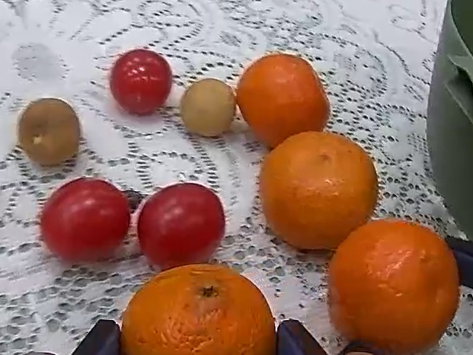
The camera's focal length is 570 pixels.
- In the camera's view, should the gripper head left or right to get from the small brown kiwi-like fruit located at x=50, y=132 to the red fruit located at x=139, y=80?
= right
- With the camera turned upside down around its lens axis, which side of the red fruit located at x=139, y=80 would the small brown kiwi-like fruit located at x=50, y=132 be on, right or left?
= right
